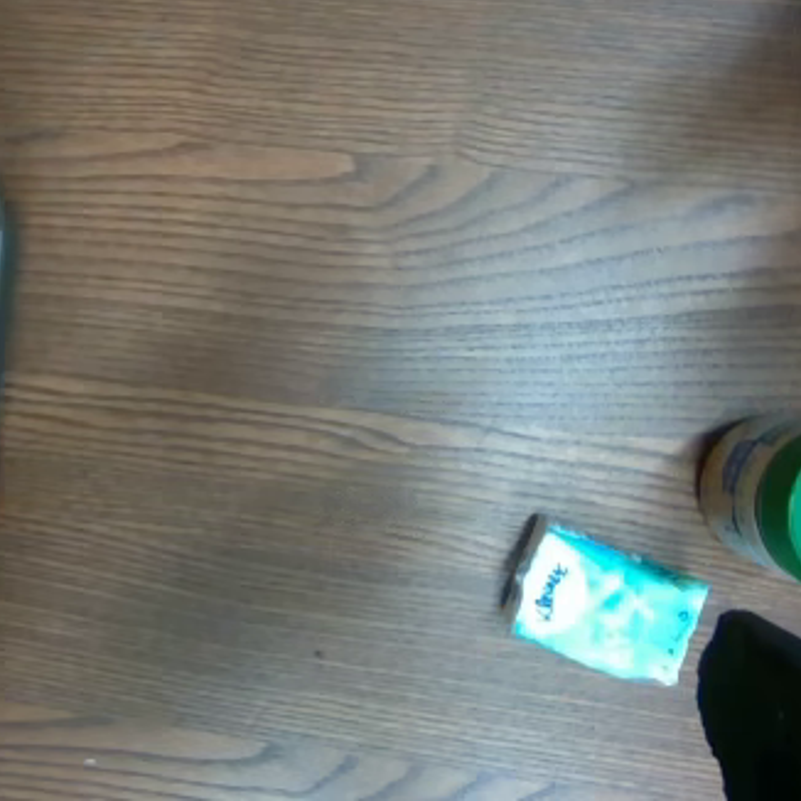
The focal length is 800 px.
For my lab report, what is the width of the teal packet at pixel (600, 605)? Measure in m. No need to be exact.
0.05 metres, roughly.
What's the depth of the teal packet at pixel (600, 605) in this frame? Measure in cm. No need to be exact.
It's 34 centimetres away.
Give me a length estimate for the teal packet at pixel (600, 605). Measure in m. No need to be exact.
I'd guess 0.08 metres.
